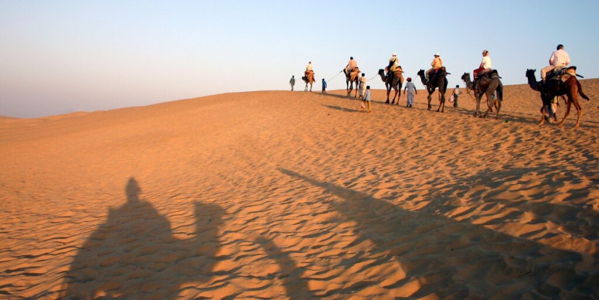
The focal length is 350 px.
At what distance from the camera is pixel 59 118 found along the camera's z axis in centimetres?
3038

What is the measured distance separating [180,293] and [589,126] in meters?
13.8

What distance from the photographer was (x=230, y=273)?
14.2 ft

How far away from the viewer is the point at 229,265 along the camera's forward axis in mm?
4547

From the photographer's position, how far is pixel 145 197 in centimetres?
892

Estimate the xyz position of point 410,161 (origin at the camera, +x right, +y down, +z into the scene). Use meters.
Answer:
(2.92, 0.30, 9.31)

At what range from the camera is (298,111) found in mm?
21359

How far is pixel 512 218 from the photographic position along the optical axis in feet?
15.2

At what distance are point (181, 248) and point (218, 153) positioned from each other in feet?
29.7

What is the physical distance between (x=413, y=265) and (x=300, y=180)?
4985 mm

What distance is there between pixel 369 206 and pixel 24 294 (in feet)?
16.3

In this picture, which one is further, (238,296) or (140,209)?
(140,209)

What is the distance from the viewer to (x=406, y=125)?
1438cm

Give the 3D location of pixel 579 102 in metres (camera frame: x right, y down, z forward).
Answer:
(19.31, -3.24, 24.44)

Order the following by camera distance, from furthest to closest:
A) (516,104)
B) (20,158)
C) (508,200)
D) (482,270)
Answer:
(516,104) → (20,158) → (508,200) → (482,270)

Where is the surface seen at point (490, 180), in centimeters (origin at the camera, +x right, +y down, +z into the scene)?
(345, 56, 642)

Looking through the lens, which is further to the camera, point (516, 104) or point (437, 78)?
point (516, 104)

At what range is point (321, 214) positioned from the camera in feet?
19.9

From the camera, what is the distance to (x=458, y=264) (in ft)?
12.5

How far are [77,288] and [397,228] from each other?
4.18 m

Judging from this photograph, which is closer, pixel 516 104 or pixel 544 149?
pixel 544 149

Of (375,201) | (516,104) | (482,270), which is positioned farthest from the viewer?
(516,104)

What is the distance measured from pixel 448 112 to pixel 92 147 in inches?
671
